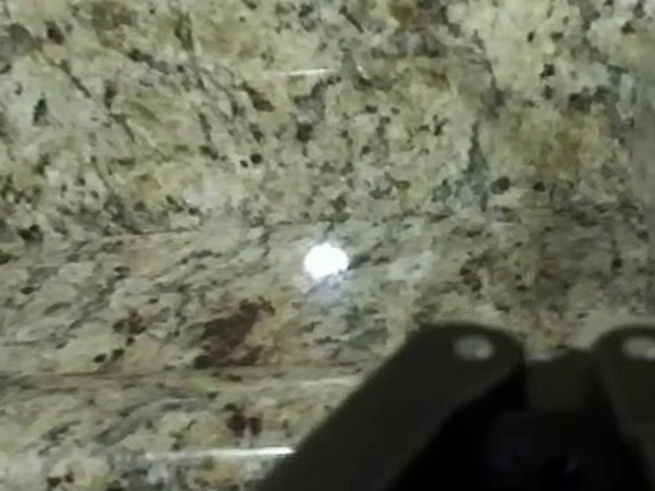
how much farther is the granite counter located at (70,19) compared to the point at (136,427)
68 mm
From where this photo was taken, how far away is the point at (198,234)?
371 mm
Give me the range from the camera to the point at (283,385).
274 mm
